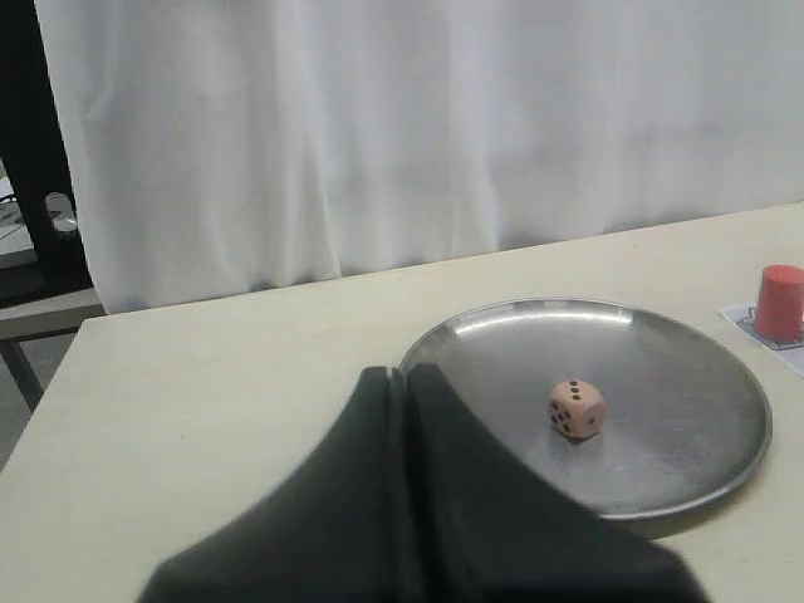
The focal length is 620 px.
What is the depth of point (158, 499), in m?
0.406
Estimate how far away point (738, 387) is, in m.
0.434
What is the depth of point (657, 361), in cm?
48.3
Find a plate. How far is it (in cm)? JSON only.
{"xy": [679, 376], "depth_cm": 46.2}
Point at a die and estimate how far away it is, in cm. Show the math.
Pixel: (578, 407)
Edges: (577, 381), (577, 441)
Span in the image = 441 - 381 = 60 px
Real span ≈ 3.9 cm
Depth = focal length × real span / span in the image = 620 × 3.9 / 60 = 40.3 cm
